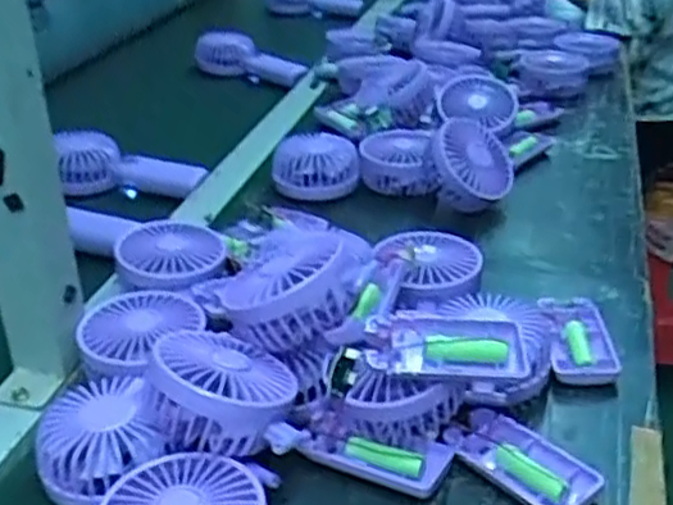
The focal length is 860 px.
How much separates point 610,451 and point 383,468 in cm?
14.4

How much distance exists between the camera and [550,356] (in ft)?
1.921

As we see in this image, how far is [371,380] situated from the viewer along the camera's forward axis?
508 mm

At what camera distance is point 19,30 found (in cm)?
50.7

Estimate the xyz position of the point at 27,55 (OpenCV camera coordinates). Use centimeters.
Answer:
(-18.7, -11.9, 52.1)

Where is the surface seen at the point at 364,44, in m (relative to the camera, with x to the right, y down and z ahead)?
(0.041, -0.305, 1.256)

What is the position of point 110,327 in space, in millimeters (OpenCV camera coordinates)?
(-159, 53, 605)

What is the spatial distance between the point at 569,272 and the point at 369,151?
243 mm

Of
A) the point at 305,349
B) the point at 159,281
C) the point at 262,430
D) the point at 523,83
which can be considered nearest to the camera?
the point at 262,430

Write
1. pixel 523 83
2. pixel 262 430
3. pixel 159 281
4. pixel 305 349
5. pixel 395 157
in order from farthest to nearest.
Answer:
pixel 523 83 > pixel 395 157 > pixel 159 281 > pixel 305 349 > pixel 262 430

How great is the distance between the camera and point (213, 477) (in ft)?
1.566

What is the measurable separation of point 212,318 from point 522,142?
482 mm

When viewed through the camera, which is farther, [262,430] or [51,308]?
[51,308]

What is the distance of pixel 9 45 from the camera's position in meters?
0.506

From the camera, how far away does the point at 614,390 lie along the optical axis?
0.593 m

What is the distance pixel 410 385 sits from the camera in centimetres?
50.0

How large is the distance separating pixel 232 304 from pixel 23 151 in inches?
6.33

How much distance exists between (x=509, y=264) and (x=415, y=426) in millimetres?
247

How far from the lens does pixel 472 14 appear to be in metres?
1.205

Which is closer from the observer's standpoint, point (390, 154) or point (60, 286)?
point (60, 286)

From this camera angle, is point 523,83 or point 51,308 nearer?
point 51,308

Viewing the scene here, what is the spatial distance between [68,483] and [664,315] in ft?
4.652

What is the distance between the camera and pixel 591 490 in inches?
19.21
